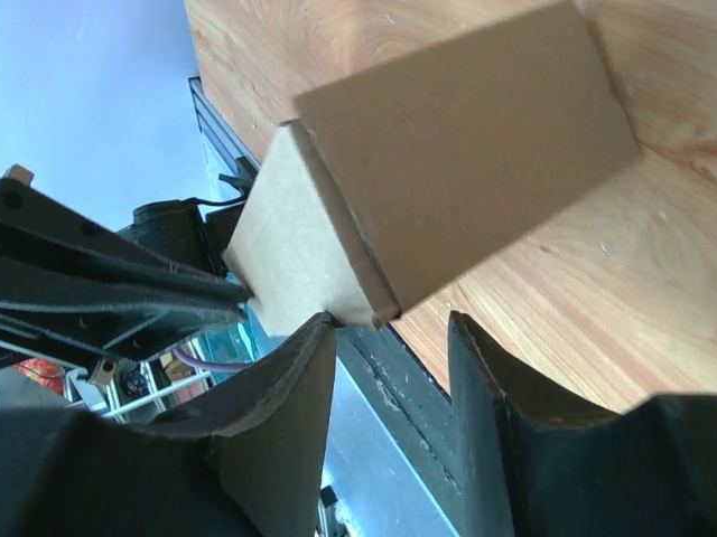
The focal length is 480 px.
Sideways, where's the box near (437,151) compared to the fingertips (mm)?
Roughly 17 millimetres to the right.
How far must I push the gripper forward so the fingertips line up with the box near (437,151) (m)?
The box near (437,151) is 0.017 metres ahead.
